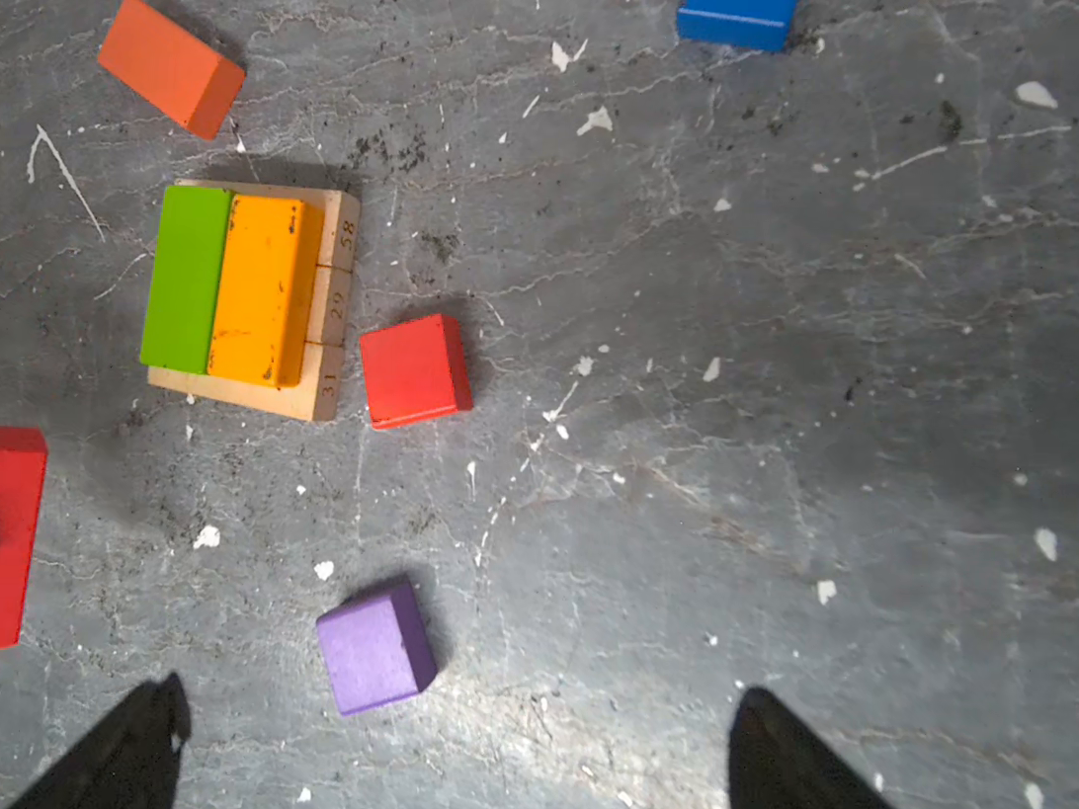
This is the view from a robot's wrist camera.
**Which side of the red cube near (412, 354) would I tap, right or left as seen in the image, to move it farther from the orange-red block near (155, 53)?**
left

**In a Cartesian frame with y pointing up over the image, would subtracting the y of the green bar near (195, 214) from the y of the red cube near (412, 354) give a positive or negative number?**
negative

**If someone looks at a mirrored copy of this photo, which side, left or right, should they search for the orange-red block near (155, 53)?**
right

**Which way would you flick the green bar near (195, 214), left or right from the camera's view, to shrink its gap to the red cube near (412, 354)?**
right

